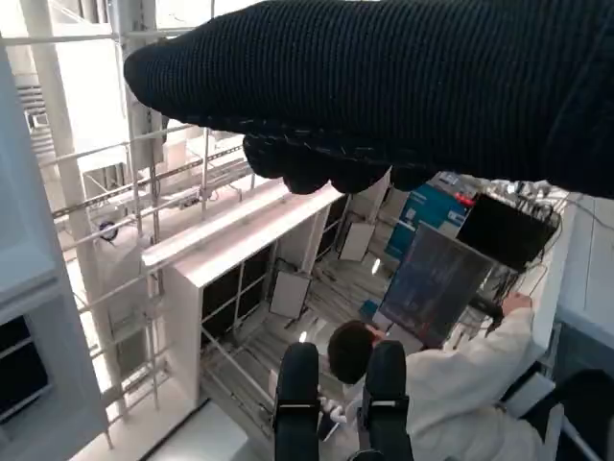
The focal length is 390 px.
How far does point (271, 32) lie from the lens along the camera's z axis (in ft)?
0.222

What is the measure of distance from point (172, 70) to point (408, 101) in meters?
0.048

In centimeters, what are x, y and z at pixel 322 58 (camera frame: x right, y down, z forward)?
(0.3, -2.8, 6.4)

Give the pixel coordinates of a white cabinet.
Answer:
(239, 259)

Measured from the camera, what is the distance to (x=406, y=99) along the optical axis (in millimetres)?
61

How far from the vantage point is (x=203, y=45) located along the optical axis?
7.4 cm

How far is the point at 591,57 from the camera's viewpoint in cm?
4.8

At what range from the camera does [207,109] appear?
0.257ft

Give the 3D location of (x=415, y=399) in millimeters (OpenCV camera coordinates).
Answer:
(236, 364, 825)

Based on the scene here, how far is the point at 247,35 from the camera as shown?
0.070m

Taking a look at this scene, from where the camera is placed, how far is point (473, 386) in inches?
32.62

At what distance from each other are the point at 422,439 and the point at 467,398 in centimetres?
13.1

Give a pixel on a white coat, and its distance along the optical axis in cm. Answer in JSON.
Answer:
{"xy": [451, 384], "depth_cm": 82.3}

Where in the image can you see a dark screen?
(436, 278)

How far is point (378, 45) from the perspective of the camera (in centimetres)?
6.1
